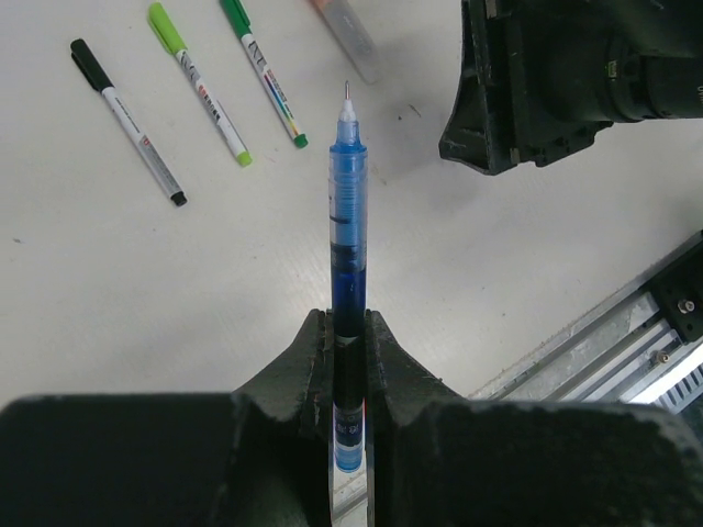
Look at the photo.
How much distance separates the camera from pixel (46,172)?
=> Around 305 millimetres.
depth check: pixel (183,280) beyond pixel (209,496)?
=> Yes.
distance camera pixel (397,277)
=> Around 353 millimetres.
